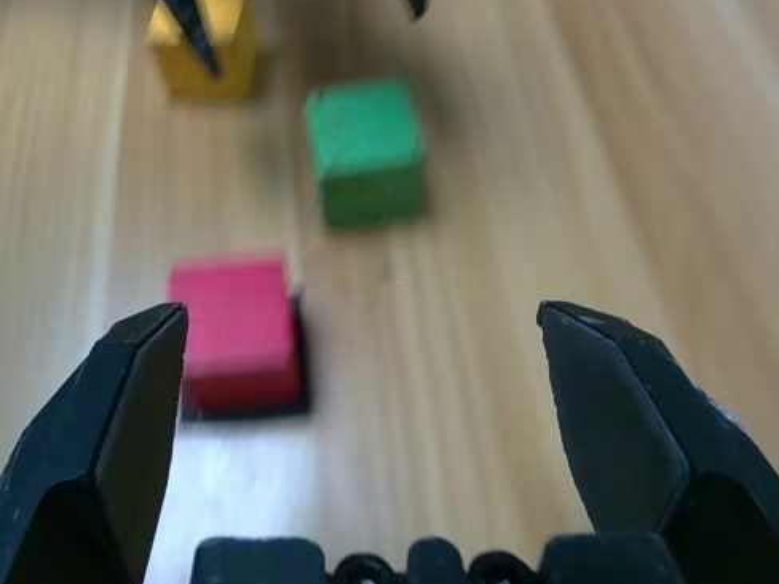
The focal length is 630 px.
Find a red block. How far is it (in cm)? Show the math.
Position in the image: (240, 342)
Edge pixels: (224, 258), (245, 408)
Size in the image = sqrt((245 - 224)**2 + (408 - 258)**2) = 151 px
Physical size ~ 5.1 cm
Depth = focal length * physical size / size in the image = 630 * 5.1 / 151 = 21.3 cm
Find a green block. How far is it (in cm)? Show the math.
Position in the image: (361, 125)
Edge pixels: (356, 85), (379, 222)
Size in the image = sqrt((379 - 356)**2 + (222 - 85)**2) = 139 px
Physical size ~ 5.4 cm
Depth = focal length * physical size / size in the image = 630 * 5.4 / 139 = 24.5 cm
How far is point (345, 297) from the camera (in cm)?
23.7
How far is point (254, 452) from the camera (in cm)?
20.9
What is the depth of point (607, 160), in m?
0.263
